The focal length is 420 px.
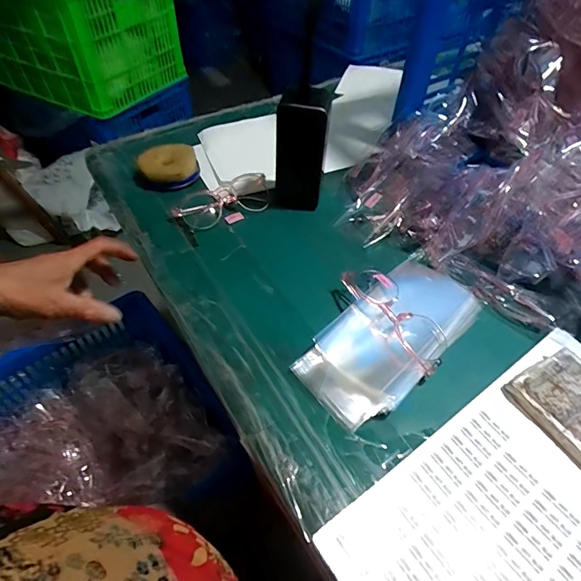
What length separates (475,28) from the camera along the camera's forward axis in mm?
526

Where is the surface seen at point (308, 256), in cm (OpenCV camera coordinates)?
(2.0, -3.9, 47.3)

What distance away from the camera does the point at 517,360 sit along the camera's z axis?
1.240 feet

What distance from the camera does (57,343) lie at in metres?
0.867

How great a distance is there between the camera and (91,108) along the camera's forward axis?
4.452 ft

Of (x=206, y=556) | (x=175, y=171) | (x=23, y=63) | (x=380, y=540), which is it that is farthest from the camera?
(x=23, y=63)

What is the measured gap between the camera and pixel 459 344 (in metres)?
0.390

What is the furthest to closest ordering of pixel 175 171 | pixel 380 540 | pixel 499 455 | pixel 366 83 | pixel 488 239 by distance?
pixel 366 83, pixel 175 171, pixel 488 239, pixel 499 455, pixel 380 540

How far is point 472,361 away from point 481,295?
0.089m

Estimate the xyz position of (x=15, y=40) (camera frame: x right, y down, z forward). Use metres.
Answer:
(-0.826, -0.752, 1.252)

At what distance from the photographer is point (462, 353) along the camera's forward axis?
0.383 metres

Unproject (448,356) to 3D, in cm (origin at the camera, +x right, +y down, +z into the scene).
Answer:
(14.4, 6.0, 37.9)

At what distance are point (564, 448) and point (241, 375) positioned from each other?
0.264 metres

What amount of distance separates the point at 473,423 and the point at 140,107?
1.442 metres

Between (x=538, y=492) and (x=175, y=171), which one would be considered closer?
(x=538, y=492)

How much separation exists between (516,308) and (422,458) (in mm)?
199

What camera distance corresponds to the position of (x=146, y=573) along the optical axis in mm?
279

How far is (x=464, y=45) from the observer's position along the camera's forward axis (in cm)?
53.8

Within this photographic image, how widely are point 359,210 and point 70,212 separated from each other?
1243 mm

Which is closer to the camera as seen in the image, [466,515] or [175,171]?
[466,515]

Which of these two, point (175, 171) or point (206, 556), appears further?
point (175, 171)

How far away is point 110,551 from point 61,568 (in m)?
0.039

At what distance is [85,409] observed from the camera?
2.726 feet
